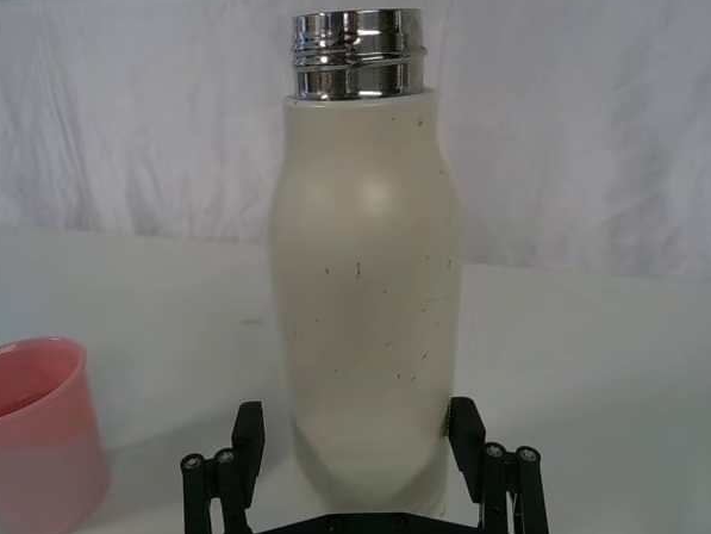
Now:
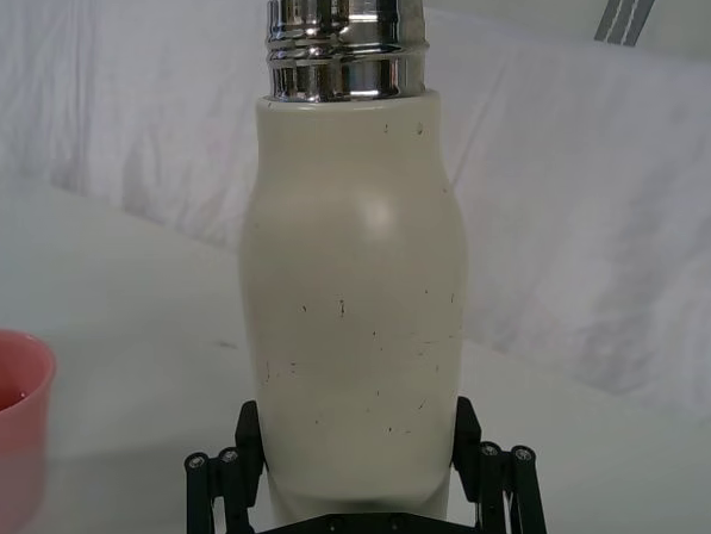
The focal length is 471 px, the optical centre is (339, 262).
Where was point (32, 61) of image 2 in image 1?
[18, 120]
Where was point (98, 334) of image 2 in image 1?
[132, 342]
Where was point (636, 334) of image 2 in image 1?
[655, 217]
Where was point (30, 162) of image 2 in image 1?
[42, 215]
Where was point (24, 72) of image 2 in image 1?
[14, 132]
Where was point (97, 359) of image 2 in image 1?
[134, 362]
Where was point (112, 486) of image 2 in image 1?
[168, 461]
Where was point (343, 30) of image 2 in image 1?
moved
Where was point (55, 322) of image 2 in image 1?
[91, 341]
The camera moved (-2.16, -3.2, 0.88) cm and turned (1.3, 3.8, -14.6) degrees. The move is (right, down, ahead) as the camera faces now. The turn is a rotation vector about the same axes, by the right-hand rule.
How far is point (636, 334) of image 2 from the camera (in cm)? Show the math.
Same point in image 1: (655, 217)
Lens distortion: small
With the camera's turn undone = (655, 217) rotated by (-1.3, -3.8, 14.6) degrees = (612, 303)
Parallax in y = 303 - 334 = -31 px
Pixels from centre = 303 - 262 = 41 px
Depth = (focal length · move down - pixels from centre · move ahead) / parallax = (471 · (-3.2) - 41 · 0.88) / (-31) = (-1507.2 - 36.08) / (-31) = -1543.28 / (-31) = 49.8 cm
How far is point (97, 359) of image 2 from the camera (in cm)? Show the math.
Same point in image 1: (134, 362)
Lens distortion: small
With the camera's turn undone = (134, 362) rotated by (-1.3, -3.8, 14.6) degrees = (74, 316)
Parallax in y = 316 - 359 = -43 px
Pixels from centre = 316 - 262 = 54 px
Depth = (focal length · move down - pixels from centre · move ahead) / parallax = (471 · (-3.2) - 54 · 0.88) / (-43) = (-1507.2 - 47.52) / (-43) = -1554.72 / (-43) = 36.2 cm
